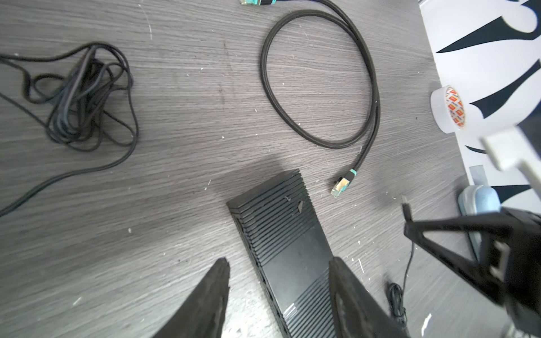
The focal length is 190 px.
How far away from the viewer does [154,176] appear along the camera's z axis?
0.473 feet

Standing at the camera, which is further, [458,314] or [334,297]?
[458,314]

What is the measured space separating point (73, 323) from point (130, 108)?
0.132 metres

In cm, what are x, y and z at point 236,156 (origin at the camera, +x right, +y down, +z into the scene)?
(-3.8, -0.5, 17.8)

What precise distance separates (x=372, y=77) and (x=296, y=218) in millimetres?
244

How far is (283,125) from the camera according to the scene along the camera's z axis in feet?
0.685

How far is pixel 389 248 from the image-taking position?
258mm

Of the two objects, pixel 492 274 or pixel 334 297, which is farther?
pixel 492 274

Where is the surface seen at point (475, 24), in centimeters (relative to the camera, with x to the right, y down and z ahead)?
(44.1, -28.5, 41.7)

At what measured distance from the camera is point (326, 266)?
174 millimetres

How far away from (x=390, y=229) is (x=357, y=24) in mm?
305

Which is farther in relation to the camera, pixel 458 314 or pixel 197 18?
pixel 458 314

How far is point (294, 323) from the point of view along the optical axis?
0.495 feet

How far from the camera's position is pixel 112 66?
0.143m

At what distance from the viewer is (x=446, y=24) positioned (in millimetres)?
456

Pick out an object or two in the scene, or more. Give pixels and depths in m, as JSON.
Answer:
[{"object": "switch", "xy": [284, 234], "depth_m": 0.159}]

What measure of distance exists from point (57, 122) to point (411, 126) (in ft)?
1.416

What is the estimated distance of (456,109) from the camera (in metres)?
0.390
